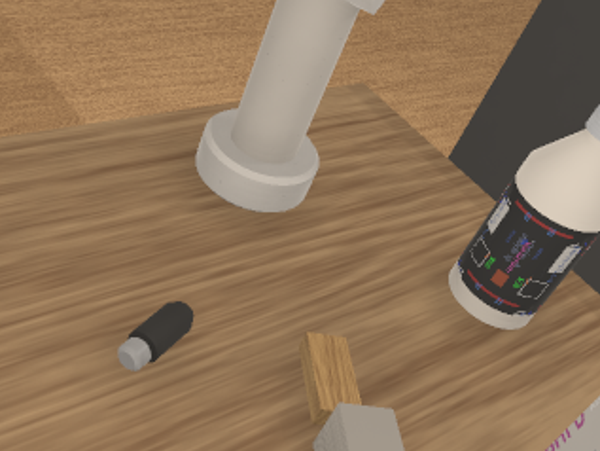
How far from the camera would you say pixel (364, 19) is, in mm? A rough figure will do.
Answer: ~2768mm
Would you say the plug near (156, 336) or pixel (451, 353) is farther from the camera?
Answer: pixel (451, 353)
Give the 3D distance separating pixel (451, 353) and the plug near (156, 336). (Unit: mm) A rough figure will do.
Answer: ~214mm
